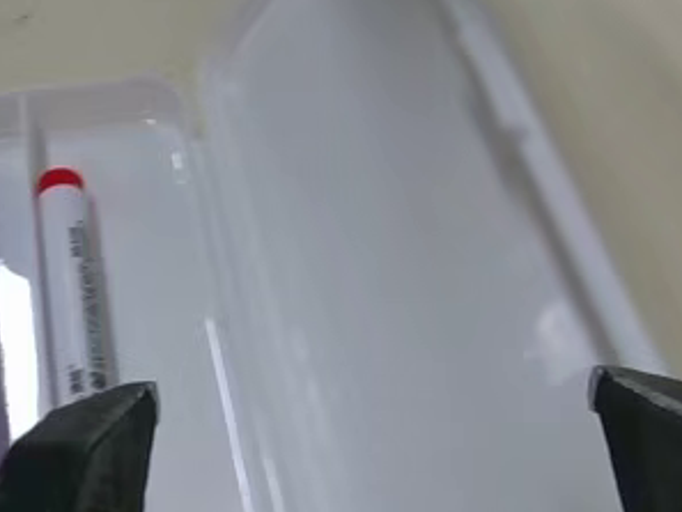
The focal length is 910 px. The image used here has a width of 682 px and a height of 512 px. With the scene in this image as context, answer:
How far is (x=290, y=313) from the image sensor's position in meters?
0.227

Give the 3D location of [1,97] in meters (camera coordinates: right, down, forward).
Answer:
(-0.104, -0.048, 0.275)

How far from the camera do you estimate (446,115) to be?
19.2 cm

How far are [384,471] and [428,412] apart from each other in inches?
0.70

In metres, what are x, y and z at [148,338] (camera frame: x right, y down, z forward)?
(-0.052, 0.022, 0.239)

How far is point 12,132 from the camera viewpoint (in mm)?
277

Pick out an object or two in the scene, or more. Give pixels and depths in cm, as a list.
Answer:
- open case (260,453): 22.2 cm

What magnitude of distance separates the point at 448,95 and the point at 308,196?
5.0 centimetres

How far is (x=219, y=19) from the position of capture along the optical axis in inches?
12.54

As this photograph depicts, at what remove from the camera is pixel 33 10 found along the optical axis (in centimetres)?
31.6

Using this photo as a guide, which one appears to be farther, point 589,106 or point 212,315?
point 589,106

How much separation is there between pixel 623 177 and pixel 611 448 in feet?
0.682

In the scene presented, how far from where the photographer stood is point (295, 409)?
21.9 cm

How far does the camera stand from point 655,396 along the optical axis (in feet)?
0.295

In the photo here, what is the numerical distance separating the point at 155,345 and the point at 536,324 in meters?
0.114

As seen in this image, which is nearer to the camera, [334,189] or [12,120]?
[334,189]

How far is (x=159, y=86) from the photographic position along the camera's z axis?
0.291 metres

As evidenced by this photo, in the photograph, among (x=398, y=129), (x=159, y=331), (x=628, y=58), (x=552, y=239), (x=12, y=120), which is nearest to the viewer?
(x=552, y=239)
